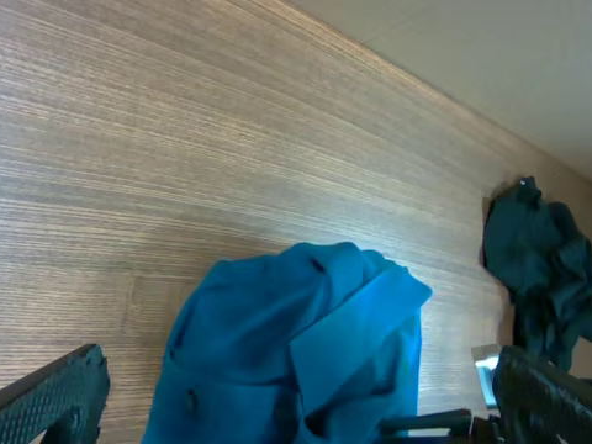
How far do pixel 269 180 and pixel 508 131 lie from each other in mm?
443

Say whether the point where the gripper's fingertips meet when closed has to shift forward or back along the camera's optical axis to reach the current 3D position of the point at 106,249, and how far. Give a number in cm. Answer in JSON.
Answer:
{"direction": "forward", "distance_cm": 19.5}

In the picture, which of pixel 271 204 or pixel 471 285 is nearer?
pixel 271 204

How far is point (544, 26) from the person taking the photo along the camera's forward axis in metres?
0.377

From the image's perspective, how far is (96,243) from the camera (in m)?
0.287

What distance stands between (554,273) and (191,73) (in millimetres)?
551

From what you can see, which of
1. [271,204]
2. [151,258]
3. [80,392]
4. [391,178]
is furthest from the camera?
[391,178]

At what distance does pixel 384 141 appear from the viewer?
457 mm

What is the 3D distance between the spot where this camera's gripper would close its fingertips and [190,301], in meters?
0.234

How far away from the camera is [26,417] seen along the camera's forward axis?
6.9 centimetres

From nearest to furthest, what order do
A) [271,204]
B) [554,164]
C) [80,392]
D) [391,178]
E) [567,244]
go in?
[80,392] < [271,204] < [391,178] < [567,244] < [554,164]

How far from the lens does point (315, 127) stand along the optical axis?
1.323 ft

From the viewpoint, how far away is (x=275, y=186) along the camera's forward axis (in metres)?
0.373

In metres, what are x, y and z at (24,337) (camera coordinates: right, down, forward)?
(-0.175, 0.074, 0.259)

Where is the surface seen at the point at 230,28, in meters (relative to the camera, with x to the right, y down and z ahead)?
(-0.059, -0.173, 0.359)

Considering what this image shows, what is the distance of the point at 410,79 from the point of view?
492 mm

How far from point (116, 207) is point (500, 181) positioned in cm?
52.8

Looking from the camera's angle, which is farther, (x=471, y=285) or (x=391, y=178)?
(x=471, y=285)

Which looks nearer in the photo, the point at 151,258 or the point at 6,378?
the point at 6,378

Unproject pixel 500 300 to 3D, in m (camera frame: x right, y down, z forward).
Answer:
(0.293, 0.112, 0.564)

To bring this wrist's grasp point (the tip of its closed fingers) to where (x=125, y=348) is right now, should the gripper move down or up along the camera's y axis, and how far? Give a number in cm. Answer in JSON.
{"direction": "down", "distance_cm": 5.8}

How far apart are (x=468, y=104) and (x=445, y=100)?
0.042 meters

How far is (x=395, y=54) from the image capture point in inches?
18.04

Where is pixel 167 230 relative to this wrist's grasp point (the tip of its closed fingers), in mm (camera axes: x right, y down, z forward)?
(-102, -28, 219)

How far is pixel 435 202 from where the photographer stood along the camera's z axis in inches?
19.73

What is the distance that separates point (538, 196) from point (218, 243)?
482 millimetres

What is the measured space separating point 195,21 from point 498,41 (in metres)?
0.304
